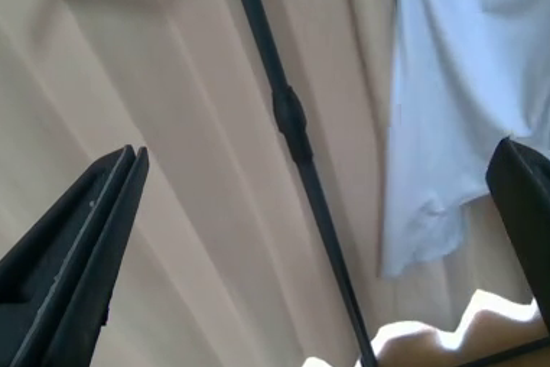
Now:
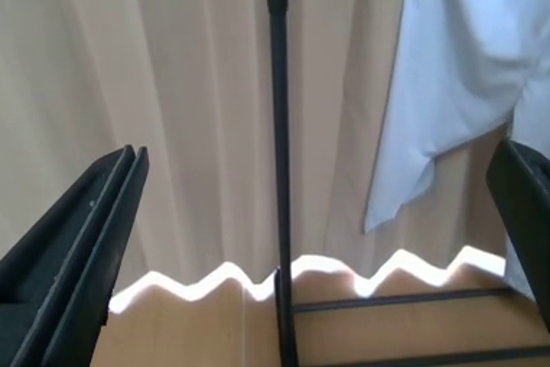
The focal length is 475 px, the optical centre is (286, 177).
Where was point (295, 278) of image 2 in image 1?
[379, 354]
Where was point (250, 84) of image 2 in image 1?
[289, 205]
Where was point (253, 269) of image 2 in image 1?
[337, 360]
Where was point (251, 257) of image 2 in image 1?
[331, 347]
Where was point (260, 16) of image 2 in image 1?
[282, 144]
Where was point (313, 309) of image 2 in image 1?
out of view
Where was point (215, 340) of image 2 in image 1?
out of view
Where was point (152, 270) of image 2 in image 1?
out of view
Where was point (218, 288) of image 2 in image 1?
out of view
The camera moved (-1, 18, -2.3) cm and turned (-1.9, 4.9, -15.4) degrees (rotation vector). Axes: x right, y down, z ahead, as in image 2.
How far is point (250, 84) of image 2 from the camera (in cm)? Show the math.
Match in image 1: (289, 205)
Lens distortion: small
Without the rotation = (289, 205) rotated by (1.9, -4.9, 15.4) degrees = (243, 184)
Shift in y = 184 - 84 = 100 px
Pixels from centre = 184 - 177 = 7 px
Depth = (focal length · move down - pixels from centre · move ahead) / shift = (475 · 18 - 7 · (-2.3)) / 100 = (8550 - (-16.1)) / 100 = 8566.1 / 100 = 85.7 cm
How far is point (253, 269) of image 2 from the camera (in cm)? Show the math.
Match in image 1: (337, 360)
Lens distortion: small
Without the rotation = (337, 360) rotated by (1.9, -4.9, 15.4) degrees = (249, 344)
Shift in y = 344 - 269 = 75 px
Pixels from centre = 344 - 177 = 167 px
Depth = (focal length · move down - pixels from centre · move ahead) / shift = (475 · 18 - 167 · (-2.3)) / 75 = (8550 - (-384.1)) / 75 = 8934.1 / 75 = 119.1 cm
